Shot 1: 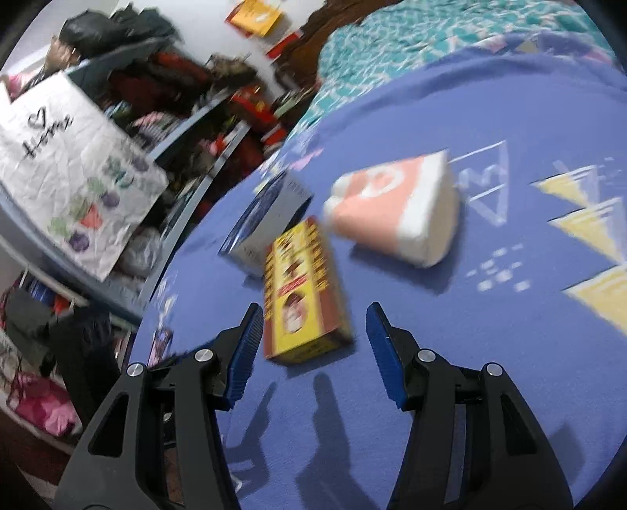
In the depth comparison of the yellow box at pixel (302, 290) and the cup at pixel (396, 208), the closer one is the cup.
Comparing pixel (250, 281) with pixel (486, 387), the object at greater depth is pixel (250, 281).
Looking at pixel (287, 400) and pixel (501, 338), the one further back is pixel (287, 400).
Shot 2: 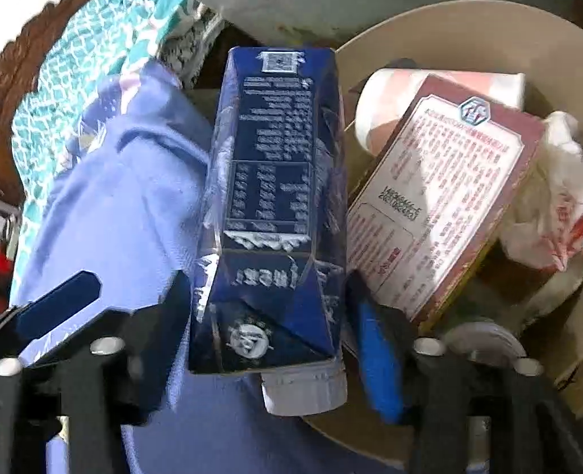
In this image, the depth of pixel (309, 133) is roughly 11.5cm.
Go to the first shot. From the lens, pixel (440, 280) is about 12.9cm away.
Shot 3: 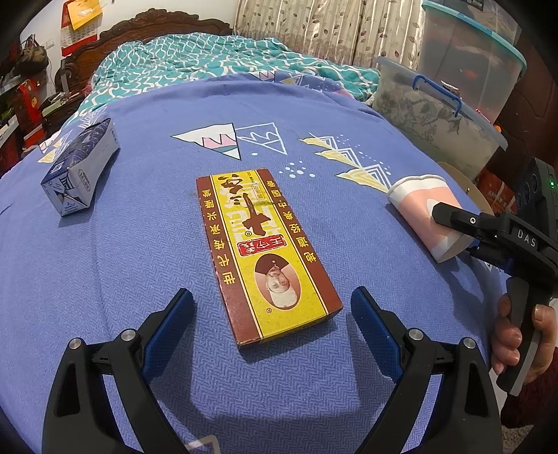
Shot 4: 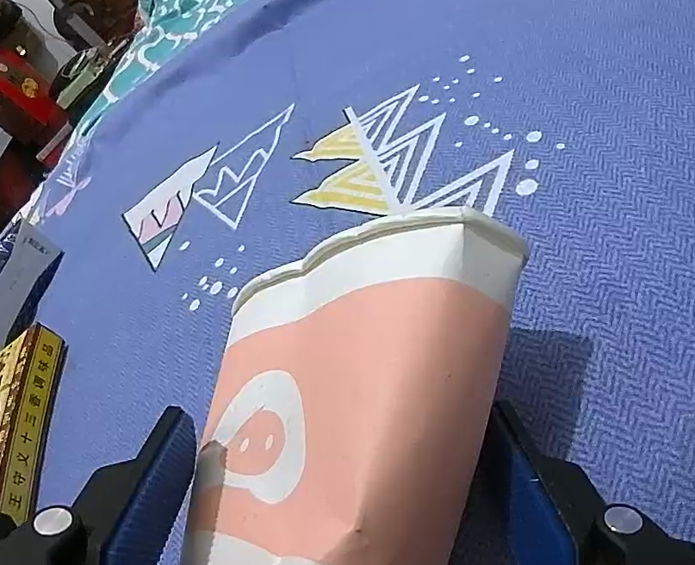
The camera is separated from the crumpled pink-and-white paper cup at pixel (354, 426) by 9.3cm.
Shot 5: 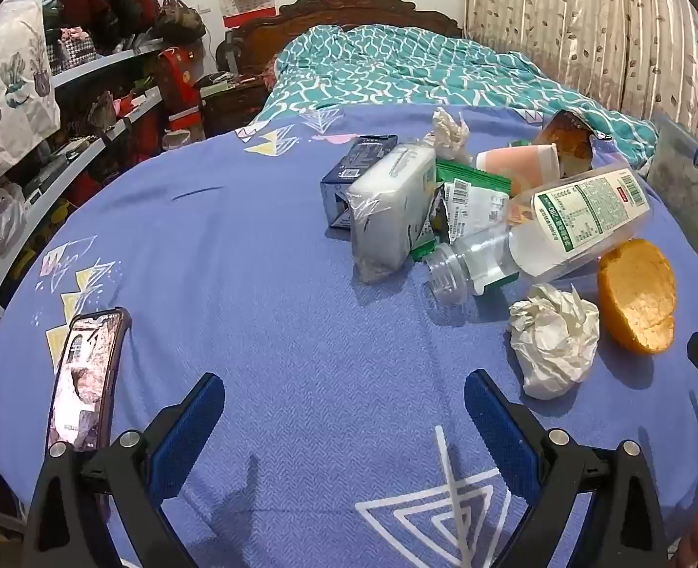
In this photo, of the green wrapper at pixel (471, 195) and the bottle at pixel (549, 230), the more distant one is the green wrapper.
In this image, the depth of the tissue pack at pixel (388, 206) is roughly 18.3cm.
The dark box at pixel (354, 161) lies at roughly 24.8cm from the camera.
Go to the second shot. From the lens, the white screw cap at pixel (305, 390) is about 10.5cm away.
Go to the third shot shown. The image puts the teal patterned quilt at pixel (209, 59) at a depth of 88.8cm.
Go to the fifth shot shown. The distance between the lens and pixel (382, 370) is 17.3cm.
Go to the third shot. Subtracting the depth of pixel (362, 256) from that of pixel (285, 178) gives 4.8cm.
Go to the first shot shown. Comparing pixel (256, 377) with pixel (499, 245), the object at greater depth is pixel (256, 377).
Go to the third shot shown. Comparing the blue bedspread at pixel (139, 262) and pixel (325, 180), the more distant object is pixel (325, 180).
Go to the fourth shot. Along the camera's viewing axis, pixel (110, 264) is 32.2cm out.
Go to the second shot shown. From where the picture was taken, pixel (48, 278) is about 46.8cm away.
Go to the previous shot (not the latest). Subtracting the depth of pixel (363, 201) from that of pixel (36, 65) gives 175.1cm.
